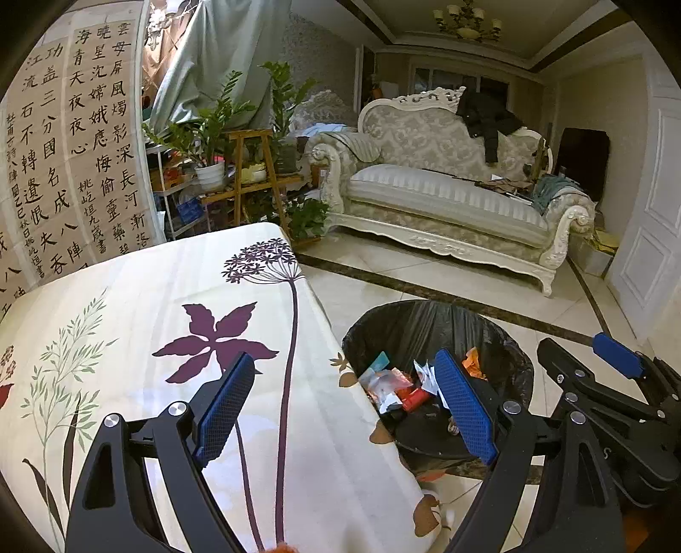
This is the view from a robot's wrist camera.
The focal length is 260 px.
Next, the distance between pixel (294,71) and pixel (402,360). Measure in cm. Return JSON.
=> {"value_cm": 340}
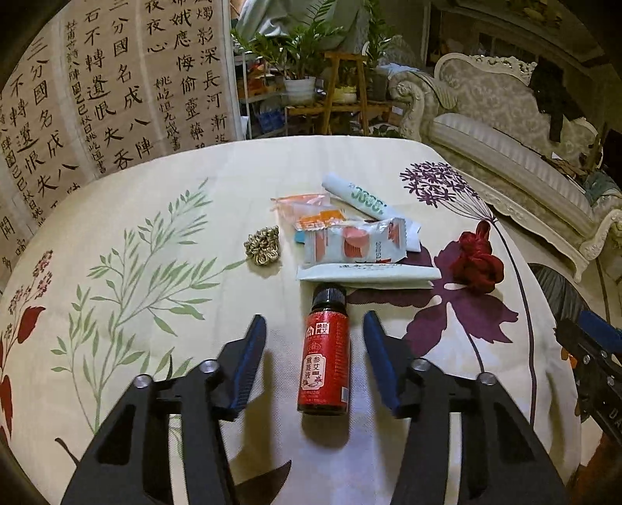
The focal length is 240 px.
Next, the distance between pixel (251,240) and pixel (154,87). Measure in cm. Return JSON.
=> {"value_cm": 82}
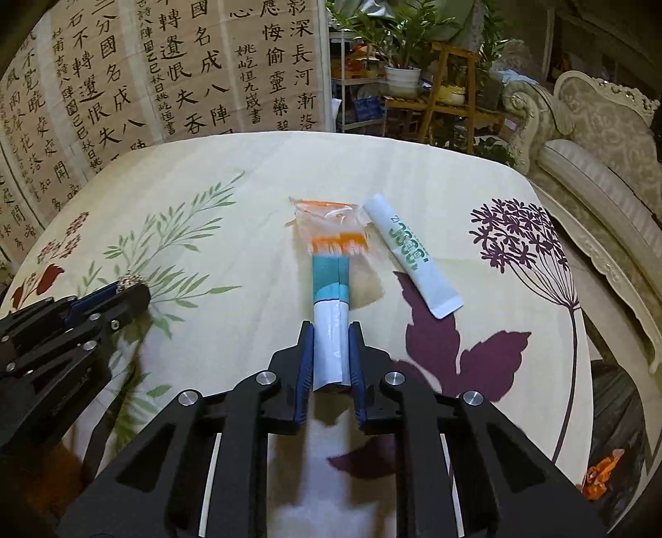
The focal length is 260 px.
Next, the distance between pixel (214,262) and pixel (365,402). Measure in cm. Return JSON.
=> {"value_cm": 14}
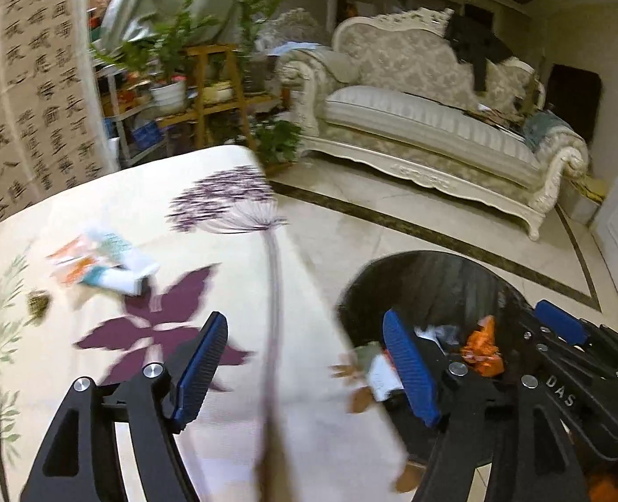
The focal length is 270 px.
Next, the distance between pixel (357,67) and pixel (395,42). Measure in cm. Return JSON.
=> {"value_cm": 36}
